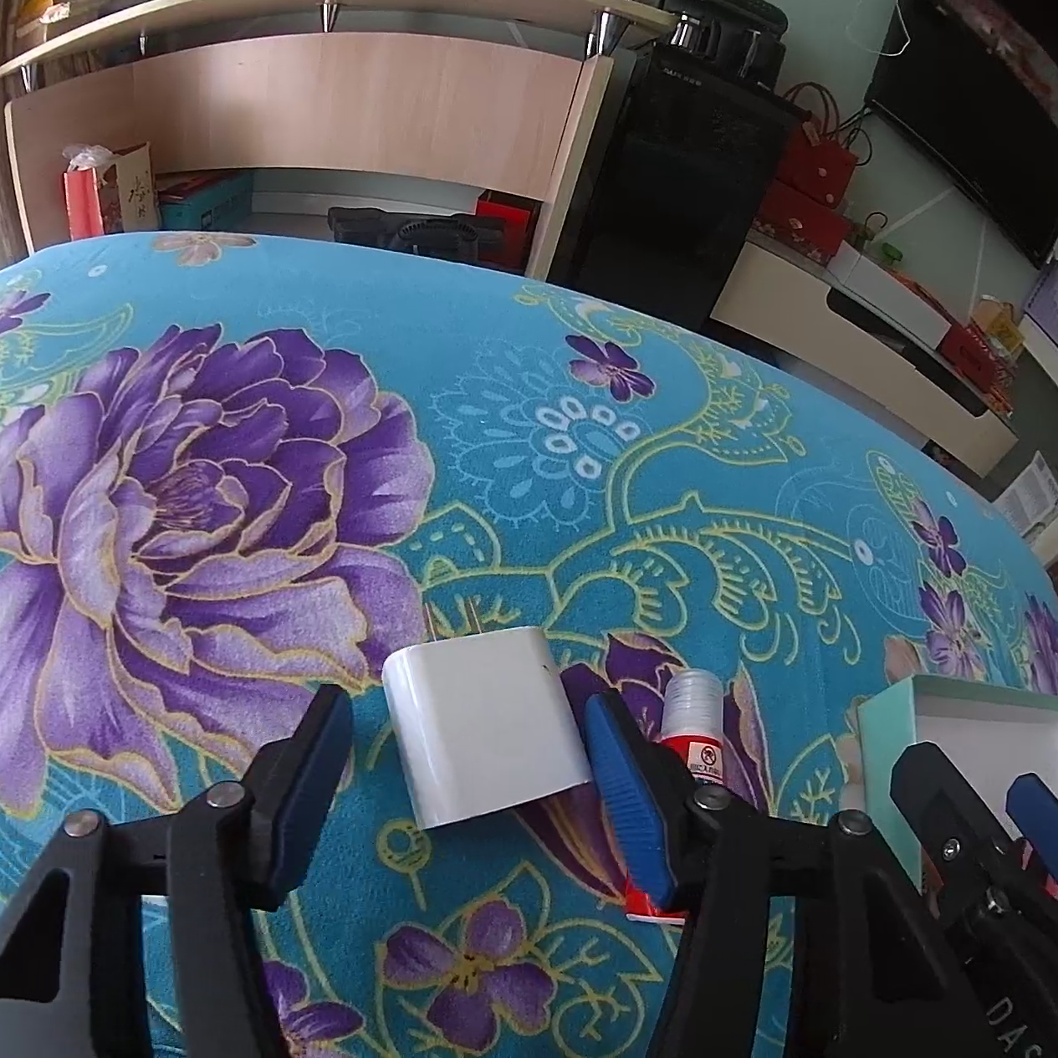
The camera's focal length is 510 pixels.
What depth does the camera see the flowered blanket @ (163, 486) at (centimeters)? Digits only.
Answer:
15.6
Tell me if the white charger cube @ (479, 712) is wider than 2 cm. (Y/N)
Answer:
Y
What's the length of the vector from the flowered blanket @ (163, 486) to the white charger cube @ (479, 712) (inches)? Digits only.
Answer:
5.2
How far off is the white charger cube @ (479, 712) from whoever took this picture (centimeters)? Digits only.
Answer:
11.6
